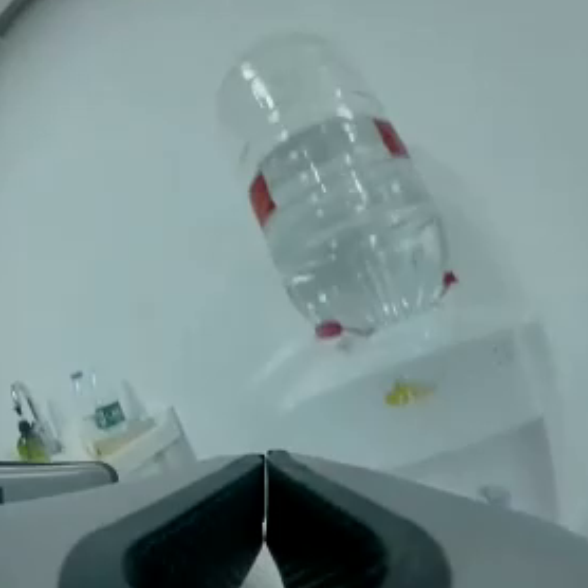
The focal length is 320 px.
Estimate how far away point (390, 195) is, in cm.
35.3
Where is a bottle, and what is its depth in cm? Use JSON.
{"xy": [347, 199], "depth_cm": 35.7}
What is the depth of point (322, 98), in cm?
37.3
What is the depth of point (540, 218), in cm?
52.4
